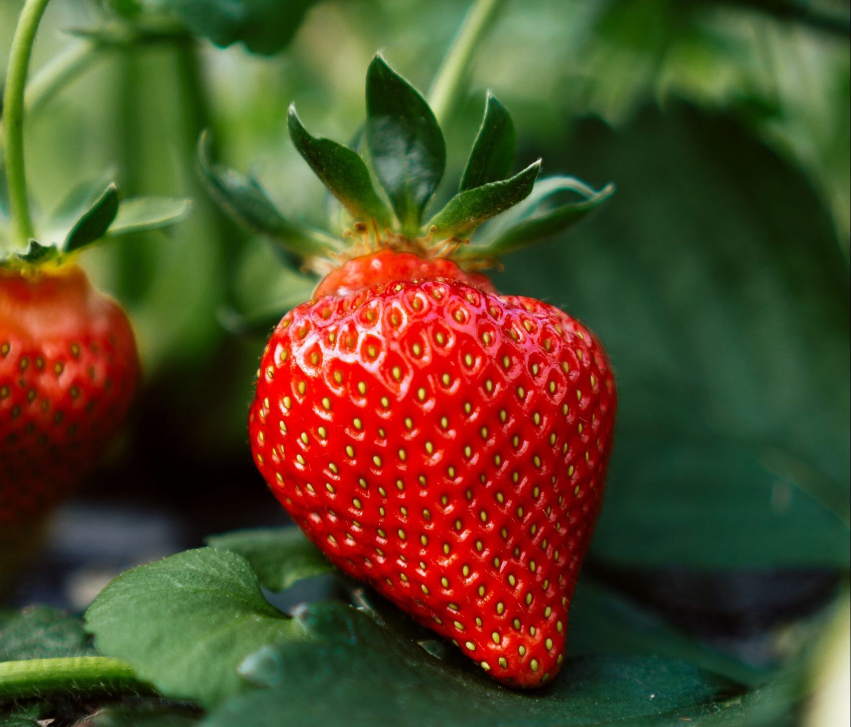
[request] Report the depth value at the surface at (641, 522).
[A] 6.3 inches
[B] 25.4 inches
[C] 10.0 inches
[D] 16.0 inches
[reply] A
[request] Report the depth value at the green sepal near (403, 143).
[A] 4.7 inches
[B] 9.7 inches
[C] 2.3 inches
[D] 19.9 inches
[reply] A
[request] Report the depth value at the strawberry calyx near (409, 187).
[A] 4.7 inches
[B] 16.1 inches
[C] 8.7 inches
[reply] A
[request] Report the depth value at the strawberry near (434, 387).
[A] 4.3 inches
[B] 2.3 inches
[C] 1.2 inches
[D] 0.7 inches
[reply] A
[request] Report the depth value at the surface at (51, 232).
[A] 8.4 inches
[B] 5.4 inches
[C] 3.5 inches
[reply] B
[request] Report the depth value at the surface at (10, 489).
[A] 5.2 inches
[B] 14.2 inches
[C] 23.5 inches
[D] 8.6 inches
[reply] A
